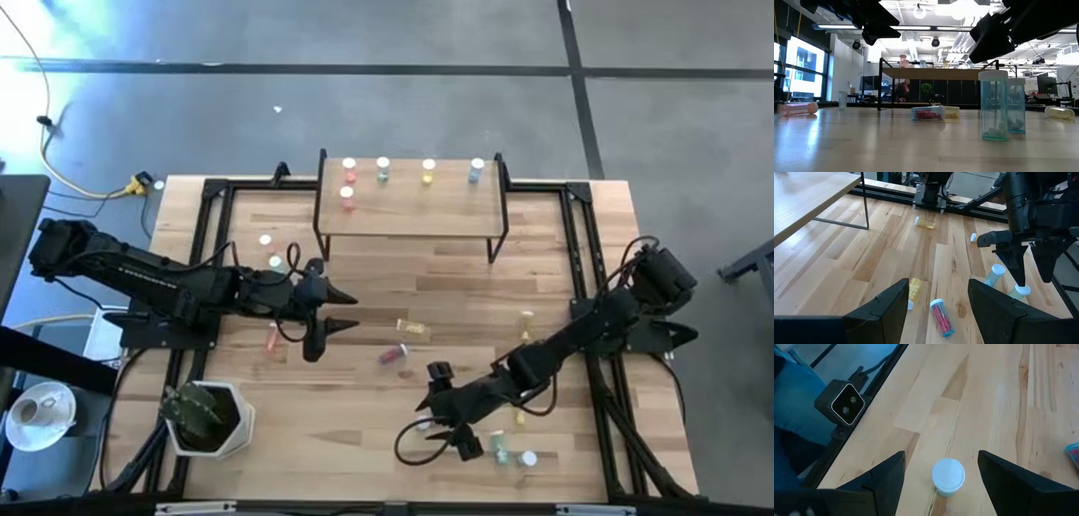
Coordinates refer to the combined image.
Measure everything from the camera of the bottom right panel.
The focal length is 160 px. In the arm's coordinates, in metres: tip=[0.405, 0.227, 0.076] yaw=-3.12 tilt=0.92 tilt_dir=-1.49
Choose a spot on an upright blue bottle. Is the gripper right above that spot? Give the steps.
Upright blue bottle: pixel (948, 476)
Spot straight below the gripper: (944, 466)
Error right in the picture: about 0.002 m
Error up in the picture: about -0.009 m
Picture right, in the arm's axes = (cos(yaw), sin(yaw)) = (cos(-3.12), sin(-3.12)) = (-1.000, -0.022)
Picture up, in the arm's axes = (-sin(yaw), cos(yaw)) = (0.022, -1.000)
Move = error right * picture right + error up * picture up = 0.002 * (-1.000, -0.022) + (-0.009) * (0.022, -1.000) = (-0.002, 0.009) m
New position = tip + move = (0.405, 0.227) + (-0.002, 0.009) = (0.403, 0.236) m
Length of the move = sqrt((-0.002)^2 + 0.009^2) = 0.009 m
Lined up (within 0.02 m)? 0.009 < 0.02, so yes
